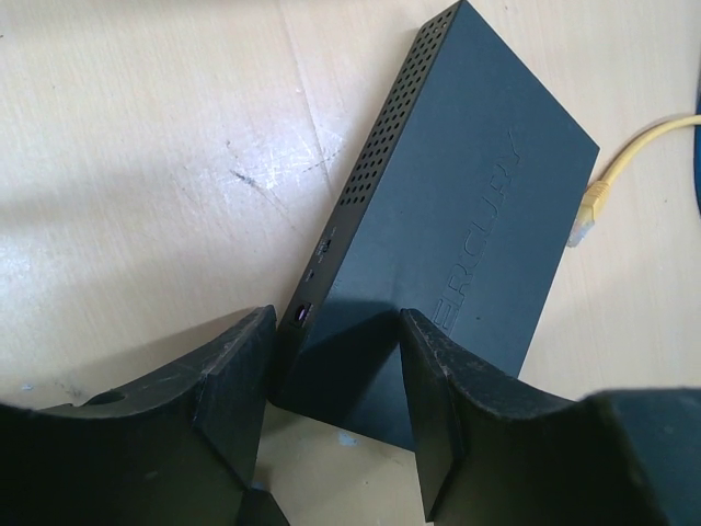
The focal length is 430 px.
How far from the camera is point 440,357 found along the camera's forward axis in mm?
96

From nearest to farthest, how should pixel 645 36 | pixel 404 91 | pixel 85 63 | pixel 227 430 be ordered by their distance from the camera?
1. pixel 227 430
2. pixel 85 63
3. pixel 404 91
4. pixel 645 36

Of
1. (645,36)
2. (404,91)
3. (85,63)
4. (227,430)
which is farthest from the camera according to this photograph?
(645,36)

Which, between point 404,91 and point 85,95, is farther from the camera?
point 404,91

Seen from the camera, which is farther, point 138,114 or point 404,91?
point 404,91

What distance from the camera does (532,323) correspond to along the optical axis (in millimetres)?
180

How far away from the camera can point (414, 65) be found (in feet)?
0.53

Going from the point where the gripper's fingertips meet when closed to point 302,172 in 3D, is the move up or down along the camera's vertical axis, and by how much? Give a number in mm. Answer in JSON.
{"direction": "up", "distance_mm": 51}

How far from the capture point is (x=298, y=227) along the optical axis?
156mm

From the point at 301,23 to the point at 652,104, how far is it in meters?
0.23

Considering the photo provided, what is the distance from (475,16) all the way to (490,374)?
13.5cm

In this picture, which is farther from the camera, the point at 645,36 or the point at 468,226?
the point at 645,36

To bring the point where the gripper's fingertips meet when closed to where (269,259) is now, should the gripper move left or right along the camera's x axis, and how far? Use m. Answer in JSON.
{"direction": "left", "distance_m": 0.024}

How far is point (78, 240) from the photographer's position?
124 mm

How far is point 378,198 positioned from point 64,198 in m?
0.09

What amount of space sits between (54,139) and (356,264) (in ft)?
0.31

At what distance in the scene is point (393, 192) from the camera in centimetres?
14.4

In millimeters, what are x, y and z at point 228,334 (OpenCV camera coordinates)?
(-34, 18, 116)

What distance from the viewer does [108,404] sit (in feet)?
0.22

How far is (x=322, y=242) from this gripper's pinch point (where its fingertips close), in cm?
2.7

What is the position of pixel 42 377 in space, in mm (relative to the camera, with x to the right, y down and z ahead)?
(-89, 31, 121)

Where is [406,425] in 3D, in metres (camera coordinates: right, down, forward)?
(0.019, 0.056, 0.154)

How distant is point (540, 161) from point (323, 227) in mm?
95

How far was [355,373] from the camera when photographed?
0.466 feet

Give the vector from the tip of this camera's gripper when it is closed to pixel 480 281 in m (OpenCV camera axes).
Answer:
(0.055, -0.012, 0.015)

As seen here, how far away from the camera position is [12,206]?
116 mm

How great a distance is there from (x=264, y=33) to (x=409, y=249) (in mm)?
89
